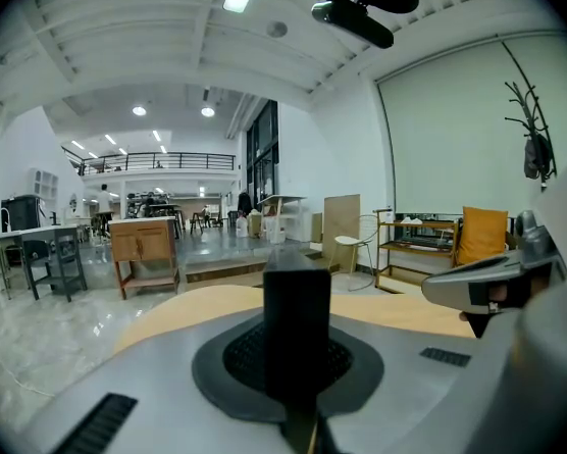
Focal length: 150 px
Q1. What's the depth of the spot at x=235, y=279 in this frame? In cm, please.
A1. The camera is 153.1 cm from the spot at x=235, y=279.

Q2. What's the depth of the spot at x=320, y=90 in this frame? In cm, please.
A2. The camera is 211.1 cm from the spot at x=320, y=90.

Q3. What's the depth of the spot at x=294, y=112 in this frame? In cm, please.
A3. The camera is 295.6 cm from the spot at x=294, y=112.

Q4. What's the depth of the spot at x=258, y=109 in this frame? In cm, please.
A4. The camera is 520.9 cm from the spot at x=258, y=109.

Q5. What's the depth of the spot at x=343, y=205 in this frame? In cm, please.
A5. The camera is 209.1 cm from the spot at x=343, y=205.

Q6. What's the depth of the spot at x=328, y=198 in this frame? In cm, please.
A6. The camera is 232.5 cm from the spot at x=328, y=198.

